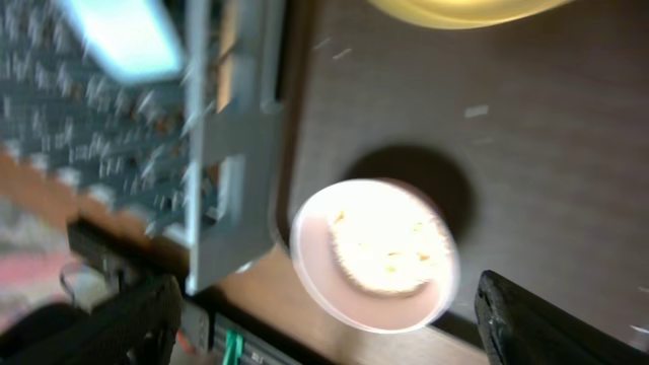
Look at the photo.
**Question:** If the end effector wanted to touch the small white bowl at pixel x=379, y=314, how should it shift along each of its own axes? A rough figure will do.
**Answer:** 2 in right, then 5 in down, then 5 in forward

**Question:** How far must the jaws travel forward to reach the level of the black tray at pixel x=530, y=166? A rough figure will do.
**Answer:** 5 in

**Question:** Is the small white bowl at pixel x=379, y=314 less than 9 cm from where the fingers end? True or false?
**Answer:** false

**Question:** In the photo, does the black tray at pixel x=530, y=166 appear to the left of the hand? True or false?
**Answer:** false

